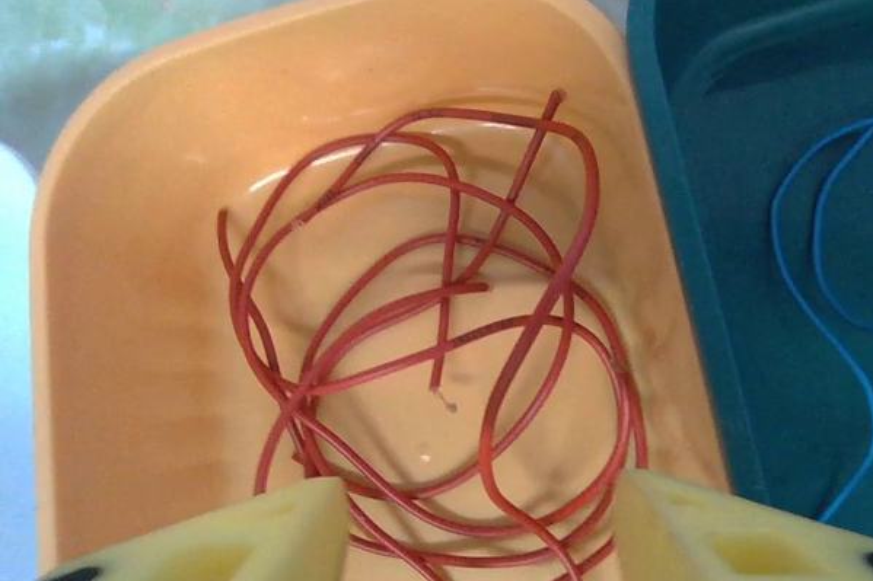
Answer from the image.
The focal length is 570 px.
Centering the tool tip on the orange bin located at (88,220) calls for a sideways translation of 0.110 m to the left.
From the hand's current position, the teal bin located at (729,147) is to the right.
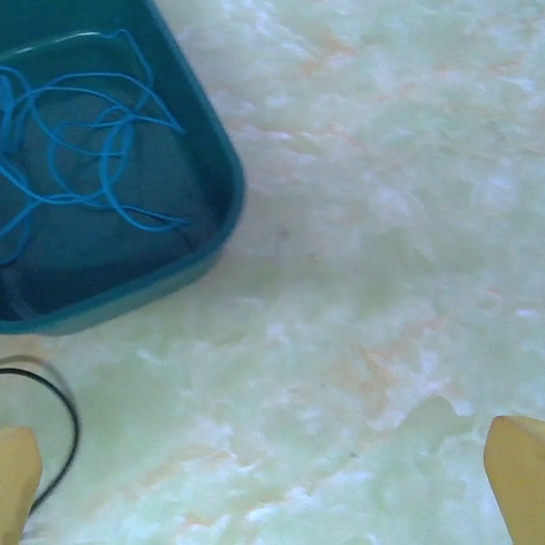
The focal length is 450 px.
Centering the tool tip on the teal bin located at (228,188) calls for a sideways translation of 0.015 m to the left.
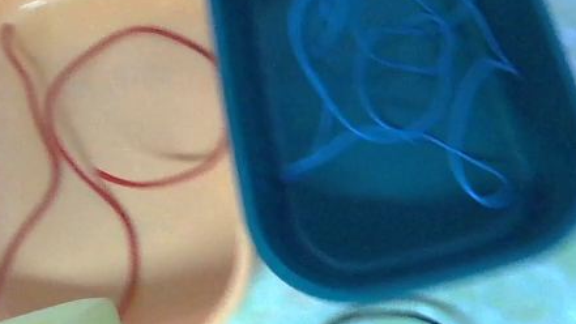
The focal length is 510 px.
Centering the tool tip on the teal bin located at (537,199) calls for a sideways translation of 0.090 m to the right.
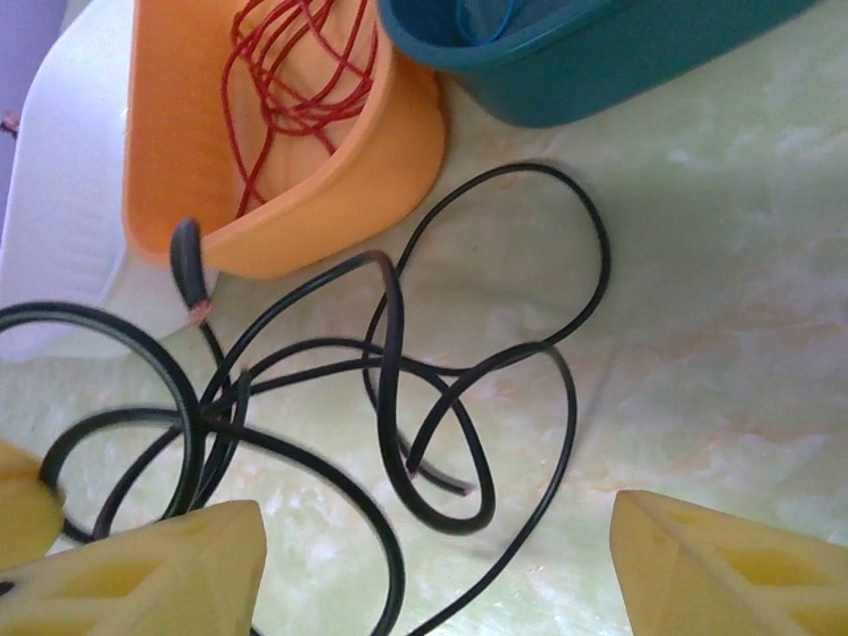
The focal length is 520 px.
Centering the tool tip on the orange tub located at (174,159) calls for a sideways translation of 0.141 m to the left.
